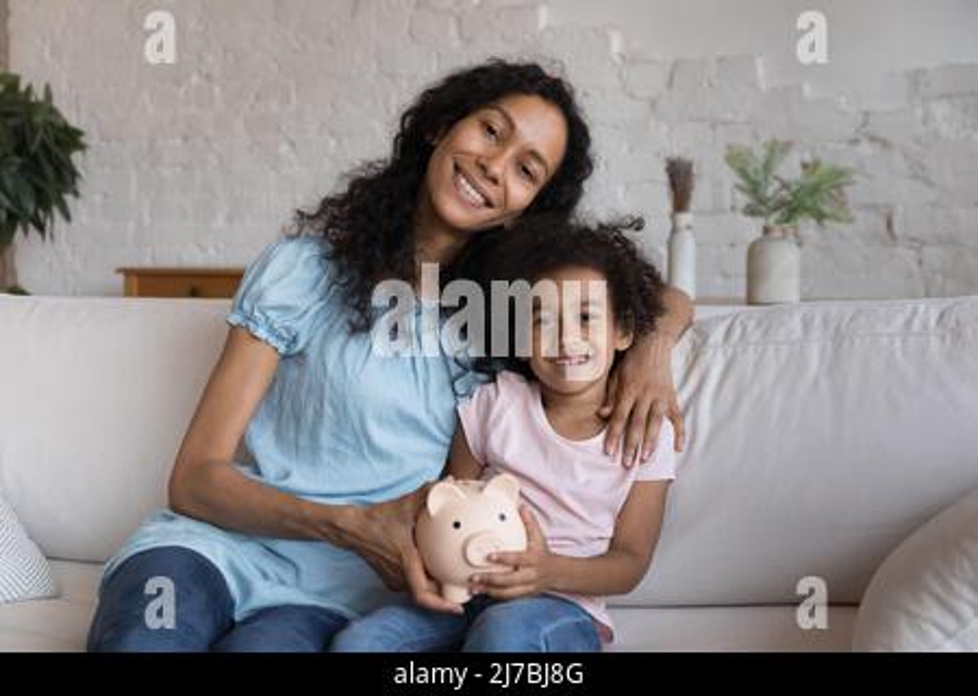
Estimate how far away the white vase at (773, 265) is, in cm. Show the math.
Opposite edges: (773, 225), (773, 304)
Real size ≈ 15.6 cm
Size in the image = 304 − 225 = 79 px
Focal length ≈ 1220 px
Distance = focal length × real size ÷ size in the image = 1220 × 15.6 ÷ 79 = 240.9 cm
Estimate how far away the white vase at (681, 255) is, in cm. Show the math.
Opposite edges: (689, 211), (689, 297)
Real size ≈ 18.1 cm
Size in the image = 297 − 211 = 86 px
Distance = focal length × real size ÷ size in the image = 1220 × 18.1 ÷ 86 = 256.8 cm
